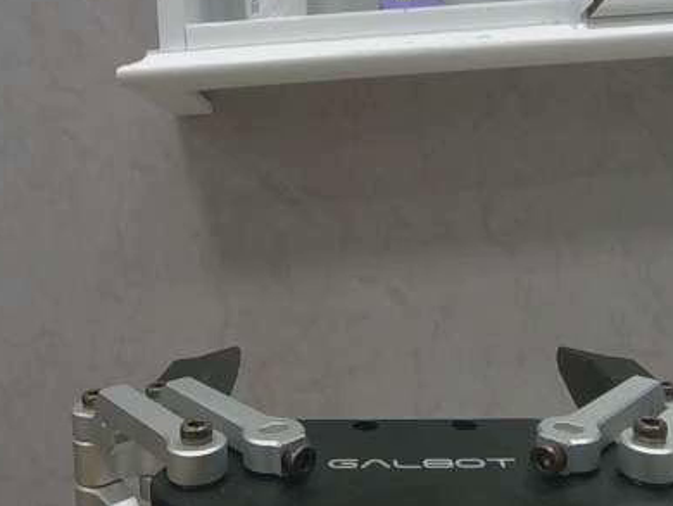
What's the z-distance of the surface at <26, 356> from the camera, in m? 0.555m
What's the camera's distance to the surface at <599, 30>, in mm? 410mm
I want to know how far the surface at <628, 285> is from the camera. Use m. 0.529m
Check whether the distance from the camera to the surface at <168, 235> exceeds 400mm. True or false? True
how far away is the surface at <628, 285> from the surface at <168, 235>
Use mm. 367mm
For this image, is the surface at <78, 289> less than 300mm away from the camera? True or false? False
